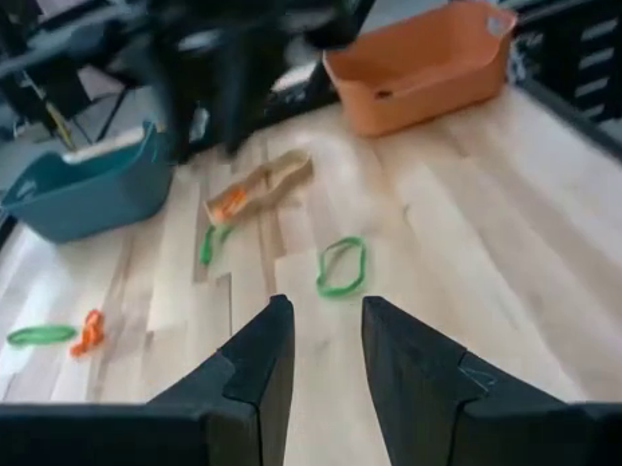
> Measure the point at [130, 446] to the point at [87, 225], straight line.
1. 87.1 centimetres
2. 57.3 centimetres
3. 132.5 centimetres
2.
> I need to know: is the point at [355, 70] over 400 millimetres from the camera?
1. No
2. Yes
2.
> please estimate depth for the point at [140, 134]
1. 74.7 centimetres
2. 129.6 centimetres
1.
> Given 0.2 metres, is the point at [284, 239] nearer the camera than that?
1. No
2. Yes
1.
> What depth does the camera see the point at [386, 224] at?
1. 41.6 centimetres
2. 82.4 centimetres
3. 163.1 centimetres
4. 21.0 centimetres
1.
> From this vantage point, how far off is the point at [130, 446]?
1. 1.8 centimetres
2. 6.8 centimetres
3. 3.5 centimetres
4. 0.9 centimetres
3.
